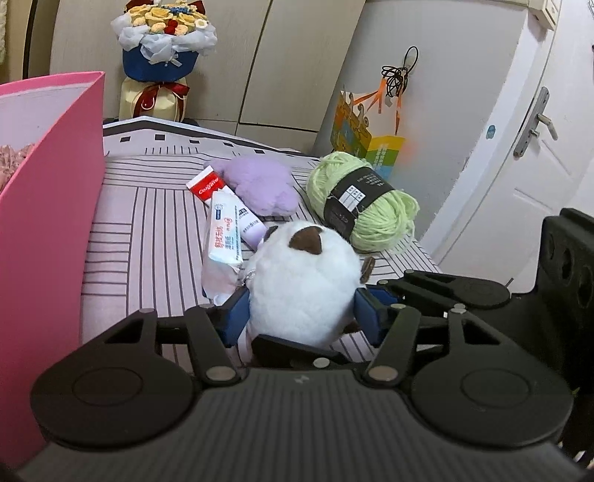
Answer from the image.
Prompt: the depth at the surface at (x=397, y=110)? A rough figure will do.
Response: 27 inches

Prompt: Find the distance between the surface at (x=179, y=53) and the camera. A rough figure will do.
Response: 19 inches

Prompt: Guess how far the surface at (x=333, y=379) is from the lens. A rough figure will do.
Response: 2 inches

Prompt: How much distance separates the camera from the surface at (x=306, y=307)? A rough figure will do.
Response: 5 inches

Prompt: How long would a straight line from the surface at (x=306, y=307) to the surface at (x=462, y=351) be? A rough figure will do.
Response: 3 inches

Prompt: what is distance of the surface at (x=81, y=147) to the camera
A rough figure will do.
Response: 6 inches

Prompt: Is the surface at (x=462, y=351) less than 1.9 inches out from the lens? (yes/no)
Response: no

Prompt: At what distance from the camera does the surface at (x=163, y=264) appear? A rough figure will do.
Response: 8 inches

